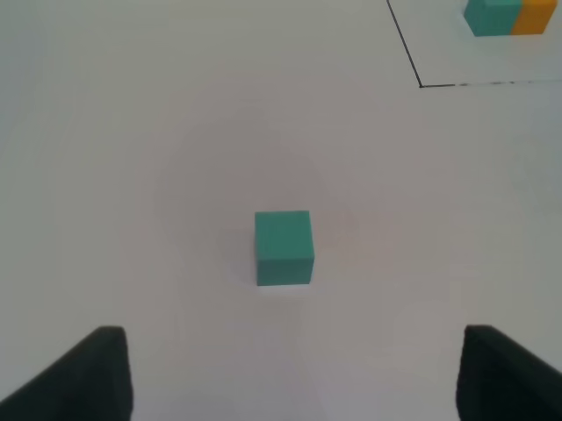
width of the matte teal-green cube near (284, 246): 3.5 centimetres.
